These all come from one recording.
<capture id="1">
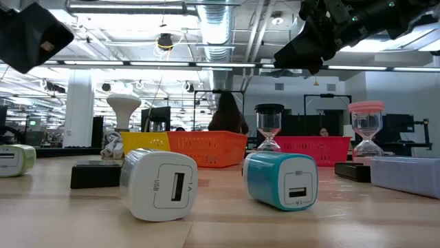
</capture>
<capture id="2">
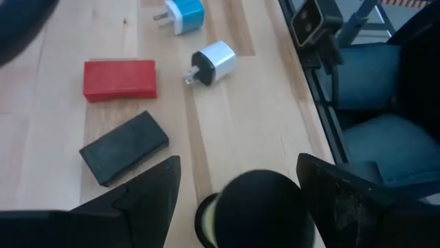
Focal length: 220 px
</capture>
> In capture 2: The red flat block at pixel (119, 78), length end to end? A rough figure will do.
62 millimeters
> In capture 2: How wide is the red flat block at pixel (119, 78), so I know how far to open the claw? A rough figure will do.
36 millimeters
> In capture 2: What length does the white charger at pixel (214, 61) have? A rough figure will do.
54 millimeters
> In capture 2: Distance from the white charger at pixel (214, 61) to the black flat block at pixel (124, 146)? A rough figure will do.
109 millimeters
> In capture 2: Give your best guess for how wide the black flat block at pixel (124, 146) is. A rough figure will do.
34 millimeters
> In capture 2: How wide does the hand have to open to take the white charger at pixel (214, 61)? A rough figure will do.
33 millimeters
